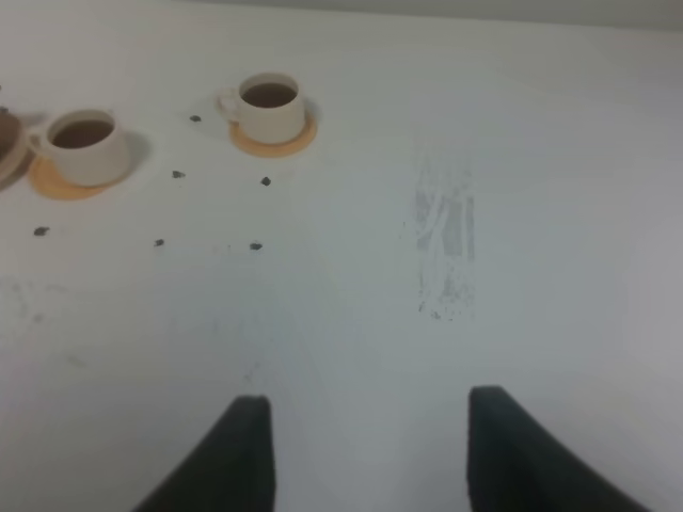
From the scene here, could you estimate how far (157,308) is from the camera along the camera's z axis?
16.60 inches

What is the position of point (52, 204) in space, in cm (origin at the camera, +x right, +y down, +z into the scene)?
(-21.7, -4.2, 49.2)

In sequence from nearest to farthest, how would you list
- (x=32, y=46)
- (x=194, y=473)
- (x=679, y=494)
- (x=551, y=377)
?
(x=194, y=473), (x=679, y=494), (x=551, y=377), (x=32, y=46)

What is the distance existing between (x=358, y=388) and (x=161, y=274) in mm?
161

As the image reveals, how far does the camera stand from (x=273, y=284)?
43.5 centimetres

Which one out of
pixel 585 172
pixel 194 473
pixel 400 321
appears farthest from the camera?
pixel 585 172

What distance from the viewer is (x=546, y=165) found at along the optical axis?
0.516 m

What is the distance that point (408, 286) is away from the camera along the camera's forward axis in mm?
431

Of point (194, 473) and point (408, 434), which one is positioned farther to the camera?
point (408, 434)

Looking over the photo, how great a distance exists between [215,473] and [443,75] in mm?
572

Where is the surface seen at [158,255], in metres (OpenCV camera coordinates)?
(-0.127, -0.003, 0.454)

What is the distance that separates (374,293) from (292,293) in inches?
2.13

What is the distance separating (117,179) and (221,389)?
218mm

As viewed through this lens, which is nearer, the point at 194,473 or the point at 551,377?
the point at 194,473

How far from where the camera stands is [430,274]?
1.438 feet

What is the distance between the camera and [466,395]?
0.374 m

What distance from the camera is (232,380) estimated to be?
383mm

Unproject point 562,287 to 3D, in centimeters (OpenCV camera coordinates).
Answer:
(14.8, 1.8, 42.8)

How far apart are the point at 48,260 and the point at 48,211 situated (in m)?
0.053

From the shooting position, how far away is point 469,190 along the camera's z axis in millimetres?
497

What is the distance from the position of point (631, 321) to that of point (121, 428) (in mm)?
314

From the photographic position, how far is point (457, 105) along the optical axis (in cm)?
57.7

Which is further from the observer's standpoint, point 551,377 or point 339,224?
point 339,224
